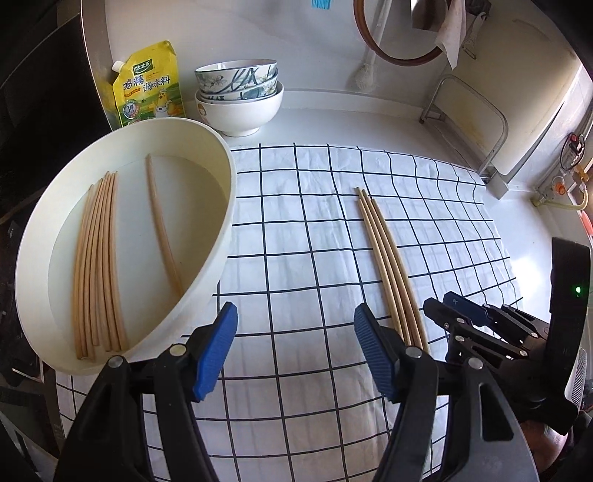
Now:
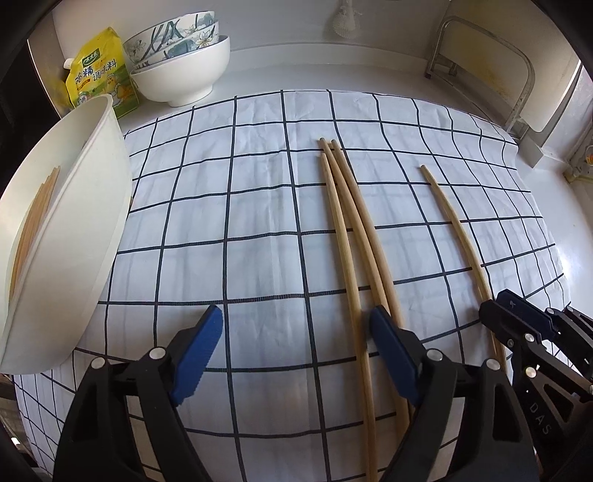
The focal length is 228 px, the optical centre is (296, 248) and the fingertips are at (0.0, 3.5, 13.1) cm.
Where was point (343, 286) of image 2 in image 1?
[380, 280]
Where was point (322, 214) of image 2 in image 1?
[364, 239]
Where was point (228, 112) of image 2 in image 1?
[290, 157]
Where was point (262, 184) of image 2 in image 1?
[326, 217]
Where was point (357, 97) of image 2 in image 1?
[377, 156]
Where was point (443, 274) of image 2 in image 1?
[429, 274]
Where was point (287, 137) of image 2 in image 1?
[334, 183]
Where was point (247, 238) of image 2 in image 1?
[325, 251]
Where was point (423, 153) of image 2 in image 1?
[417, 198]
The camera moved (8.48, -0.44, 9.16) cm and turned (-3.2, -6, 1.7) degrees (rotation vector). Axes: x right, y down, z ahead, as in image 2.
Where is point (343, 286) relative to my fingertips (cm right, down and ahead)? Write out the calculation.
Same point in image 1: (380, 280)
Lens distortion: too large to triangulate
Estimated depth ~ 12.7 cm
Right of the camera = (x - centre x) * depth / focal length = (343 - 296) * 12.7 / 228 = 2.6 cm
Down from the camera = (y - centre y) * depth / focal length = (286 - 248) * 12.7 / 228 = 2.1 cm
Offset = (right, down, depth) - fingertips = (2.6, 2.1, 12.7) - (0.0, 3.5, 13.1) = (2.6, -1.4, -0.4) cm
Is that point where the fingertips would close? maybe
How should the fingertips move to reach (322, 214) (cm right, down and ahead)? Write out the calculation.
Same point in image 1: (364, 239)
Lens distortion: small
Corrected for the turn = (364, 239) rotated by (3.2, 6, -1.7) degrees = (391, 223)
Disparity in x = 391 - 322 = 69 px
Pixels from centre = 391 - 296 = 95 px
Depth = (focal length * move right - pixels from centre * move ahead) / disparity = (228 * 8.48 - 95 * 9.16) / 69 = (1933.44 - 870.2) / 69 = 1063.24 / 69 = 15.4 cm
Right of the camera = (x - centre x) * depth / focal length = (322 - 296) * 15.4 / 228 = 1.8 cm
Down from the camera = (y - centre y) * depth / focal length = (214 - 248) * 15.4 / 228 = -2.3 cm
Offset = (right, down, depth) - fingertips = (1.8, -2.3, 15.4) - (0.0, 3.5, 13.1) = (1.8, -5.8, 2.3) cm
Is that point where the fingertips would close? no
